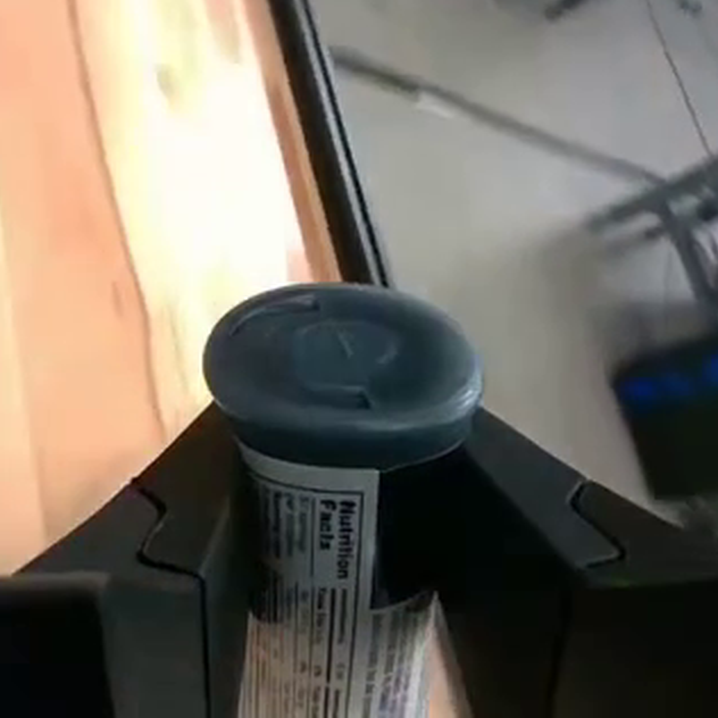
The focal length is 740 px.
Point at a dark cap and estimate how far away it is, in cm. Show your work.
Position in the image: (341, 364)
Edges: (204, 368), (481, 383)
Size in pixels = sqrt((481 - 204)^2 + (383 - 368)^2) = 277 px
Actual size ≈ 3.1 cm
Depth = focal length * actual size / size in pixels = 740 * 3.1 / 277 = 8.3 cm
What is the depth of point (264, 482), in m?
0.080
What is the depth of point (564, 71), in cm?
321.5
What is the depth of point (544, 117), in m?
2.891
